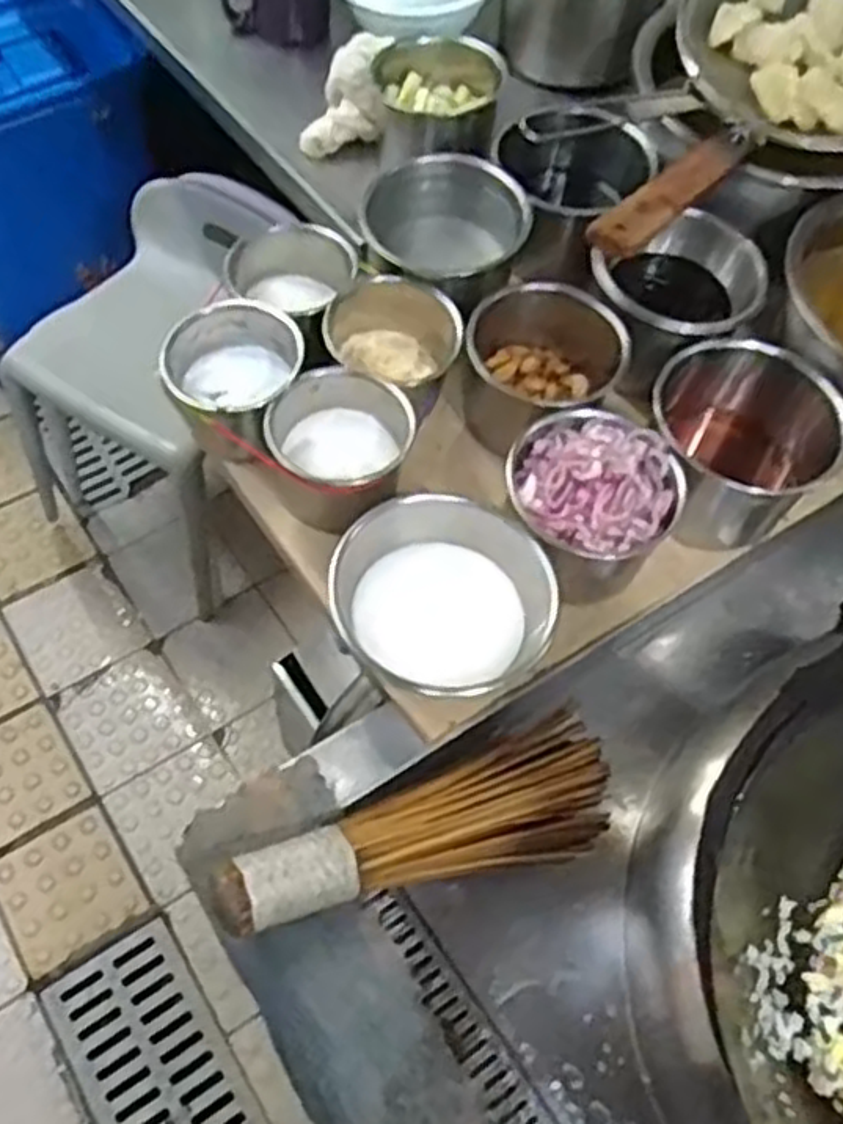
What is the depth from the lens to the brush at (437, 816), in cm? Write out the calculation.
Edges: (226, 931), (606, 759)
Real span across the line of sight ≈ 29.0 cm
Apparent span = √((606 - 226)² + (931 - 759)²) = 417 px
Focal length ≈ 960 px
Depth = focal length · real span / apparent span = 960 · 29.0 / 417 = 66.8 cm
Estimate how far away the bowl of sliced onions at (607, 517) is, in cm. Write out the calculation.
Edges: (536, 421), (629, 583)
Real span across the line of sight ≈ 15.1 cm
Apparent span = √((629 - 536)² + (583 - 421)²) = 187 px
Depth = focal length · real span / apparent span = 960 · 15.1 / 187 = 77.5 cm
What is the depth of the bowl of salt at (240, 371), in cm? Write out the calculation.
Edges: (230, 298), (231, 462)
Real span across the line of sight ≈ 14.5 cm
Apparent span = √((231 - 230)² + (462 - 298)²) = 164 px
Depth = focal length · real span / apparent span = 960 · 14.5 / 164 = 84.9 cm
